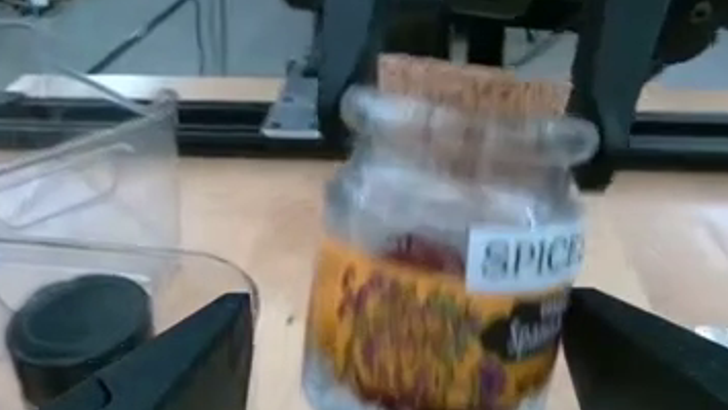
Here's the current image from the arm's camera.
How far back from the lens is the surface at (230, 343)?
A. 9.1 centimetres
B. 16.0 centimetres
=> A
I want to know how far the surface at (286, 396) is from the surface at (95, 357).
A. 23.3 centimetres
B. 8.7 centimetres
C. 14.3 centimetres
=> C
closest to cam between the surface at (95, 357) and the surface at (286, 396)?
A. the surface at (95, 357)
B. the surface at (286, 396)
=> A
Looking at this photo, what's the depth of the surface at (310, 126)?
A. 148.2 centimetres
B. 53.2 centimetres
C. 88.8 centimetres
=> B
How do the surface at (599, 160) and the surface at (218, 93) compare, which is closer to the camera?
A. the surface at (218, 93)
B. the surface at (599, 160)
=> B
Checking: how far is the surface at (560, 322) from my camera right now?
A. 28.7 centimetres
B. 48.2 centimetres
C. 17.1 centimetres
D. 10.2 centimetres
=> D
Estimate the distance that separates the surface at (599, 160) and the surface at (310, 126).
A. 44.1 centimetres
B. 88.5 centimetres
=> A
